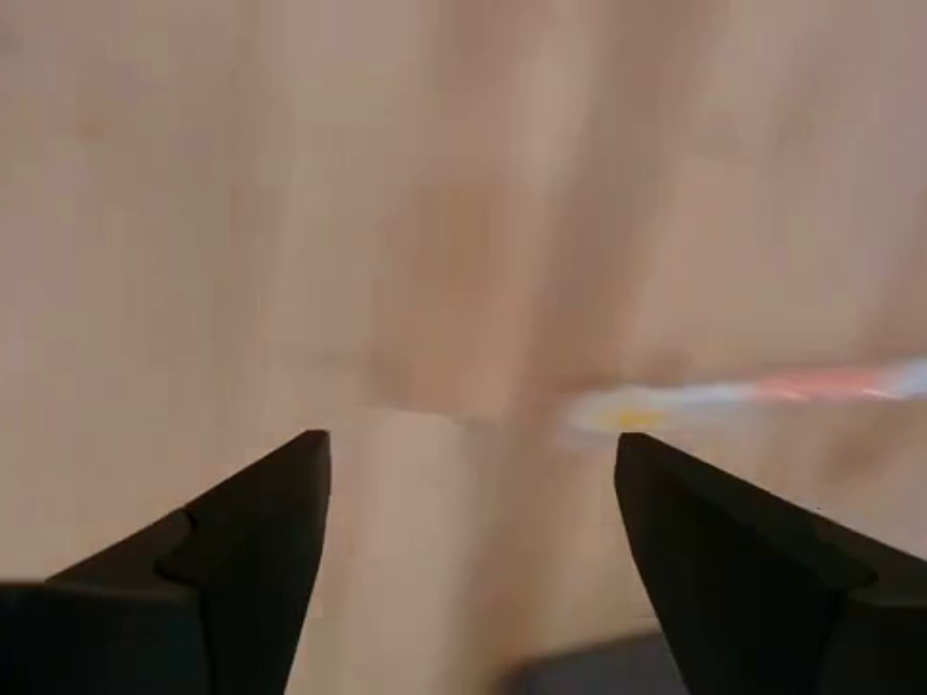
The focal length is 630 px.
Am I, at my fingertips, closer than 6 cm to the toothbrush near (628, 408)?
nope

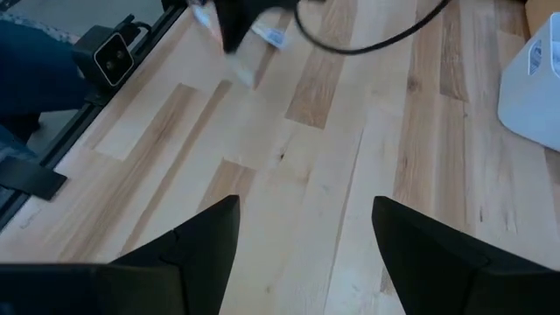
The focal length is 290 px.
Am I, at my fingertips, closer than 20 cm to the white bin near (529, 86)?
nope

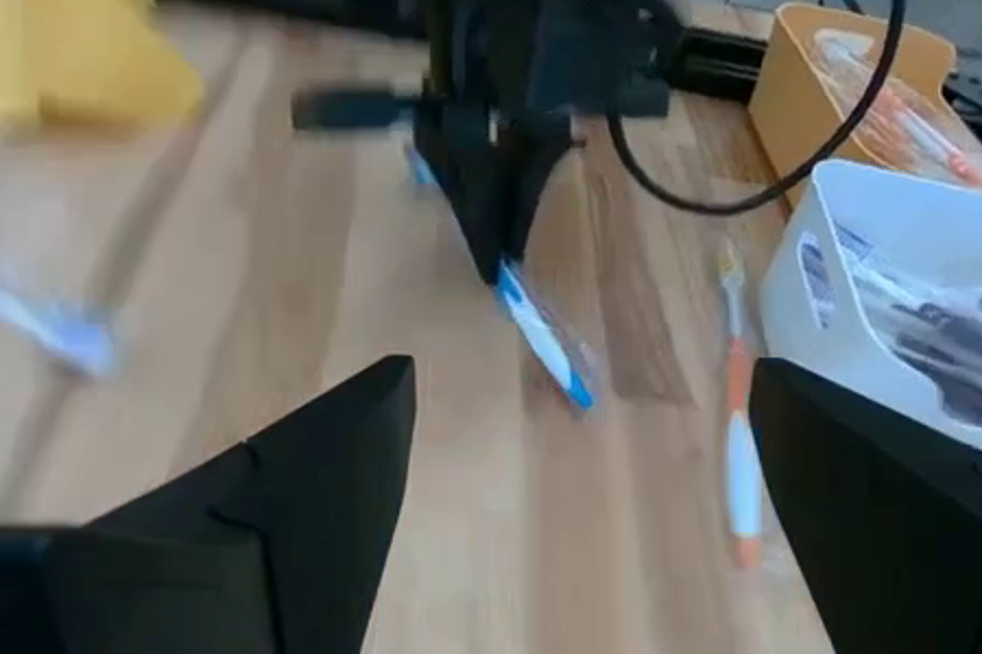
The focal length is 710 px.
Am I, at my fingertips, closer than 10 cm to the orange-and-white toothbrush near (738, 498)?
nope

